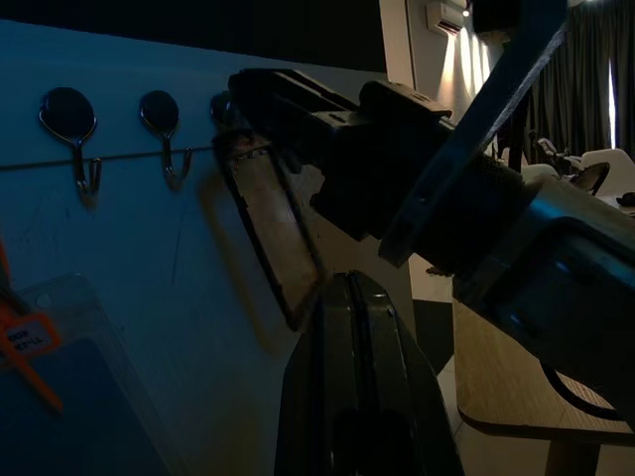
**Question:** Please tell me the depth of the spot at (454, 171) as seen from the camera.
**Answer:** Close to 12.4 centimetres.

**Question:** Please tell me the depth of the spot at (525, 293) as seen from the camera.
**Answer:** Close to 13.0 centimetres.

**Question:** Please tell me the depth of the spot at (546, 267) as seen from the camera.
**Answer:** Close to 12.5 centimetres.

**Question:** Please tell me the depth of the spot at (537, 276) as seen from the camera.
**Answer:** Close to 12.7 centimetres.

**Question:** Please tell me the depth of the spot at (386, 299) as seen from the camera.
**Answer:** Close to 9.4 centimetres.

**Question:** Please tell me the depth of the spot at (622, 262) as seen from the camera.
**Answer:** Close to 11.6 centimetres.

